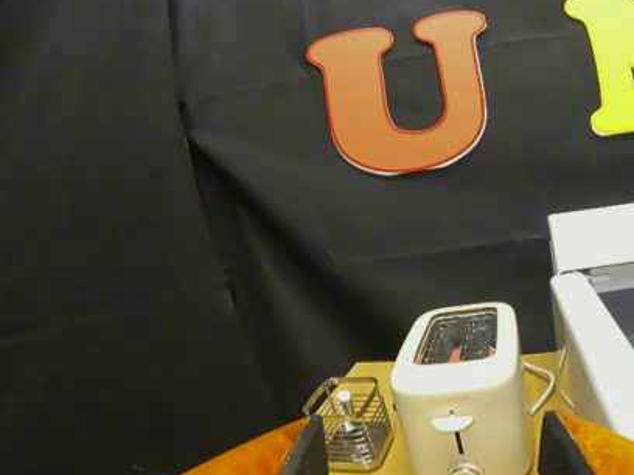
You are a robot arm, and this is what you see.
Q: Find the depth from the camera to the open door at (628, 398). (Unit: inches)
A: 7.2 inches
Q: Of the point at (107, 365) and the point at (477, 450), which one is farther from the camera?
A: the point at (107, 365)
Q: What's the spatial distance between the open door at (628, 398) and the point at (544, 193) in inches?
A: 23.9 inches
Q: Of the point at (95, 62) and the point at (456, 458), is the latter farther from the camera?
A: no
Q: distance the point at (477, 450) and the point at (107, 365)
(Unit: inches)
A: 22.3 inches
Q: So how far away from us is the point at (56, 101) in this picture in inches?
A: 26.0 inches
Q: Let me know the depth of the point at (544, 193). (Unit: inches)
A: 28.5 inches
